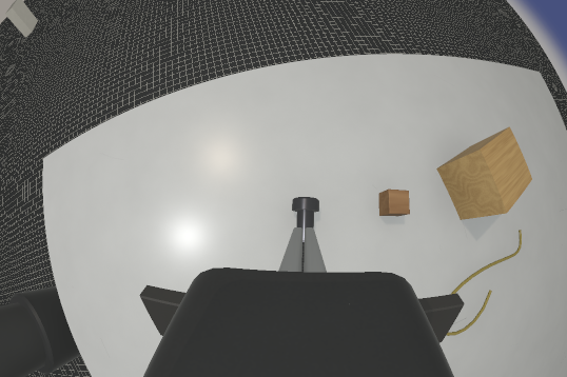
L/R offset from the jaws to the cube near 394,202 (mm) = right 65
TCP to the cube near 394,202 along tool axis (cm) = 4.8
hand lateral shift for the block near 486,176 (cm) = right 13.9
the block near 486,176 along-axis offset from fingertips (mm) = 38
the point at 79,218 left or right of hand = left
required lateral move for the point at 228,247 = left
